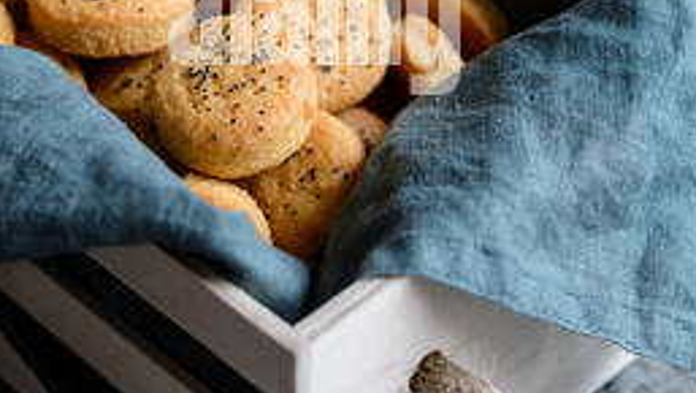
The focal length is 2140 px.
Q: Work out how far the golden baked cracker at pixel (234, 98) is from the camera's viewpoint.
A: About 61.3cm.
Q: How much is the width of the golden baked cracker at pixel (234, 98)?
A: About 4.4cm.
